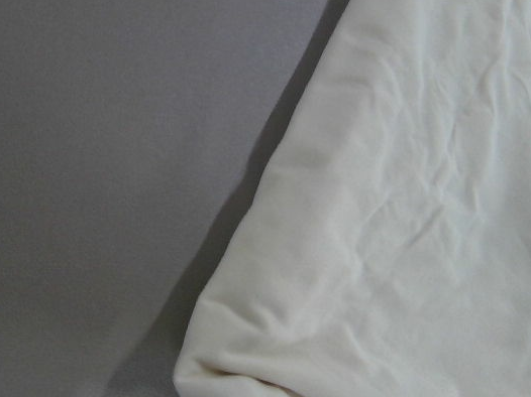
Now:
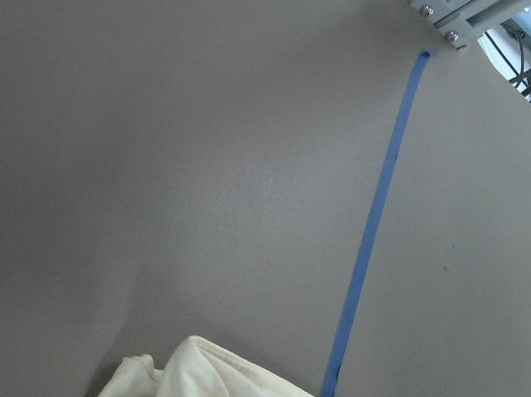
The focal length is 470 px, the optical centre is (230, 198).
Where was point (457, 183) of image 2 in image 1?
out of view
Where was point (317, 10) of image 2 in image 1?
out of view
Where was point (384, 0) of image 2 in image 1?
out of view
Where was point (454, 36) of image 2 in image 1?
out of view
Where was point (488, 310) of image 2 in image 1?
out of view
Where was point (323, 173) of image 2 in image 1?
out of view
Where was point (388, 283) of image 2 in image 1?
out of view
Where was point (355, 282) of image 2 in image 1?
out of view
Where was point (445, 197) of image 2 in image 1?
out of view
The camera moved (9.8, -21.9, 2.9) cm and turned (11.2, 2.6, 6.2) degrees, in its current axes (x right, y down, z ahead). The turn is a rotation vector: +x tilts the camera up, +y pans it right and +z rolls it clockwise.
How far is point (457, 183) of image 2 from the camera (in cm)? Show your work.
In image 1: out of view, so can't triangulate
Depth ~ 36.9 cm
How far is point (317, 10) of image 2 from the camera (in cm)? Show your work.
In image 1: out of view, so can't triangulate
Depth ~ 33.4 cm
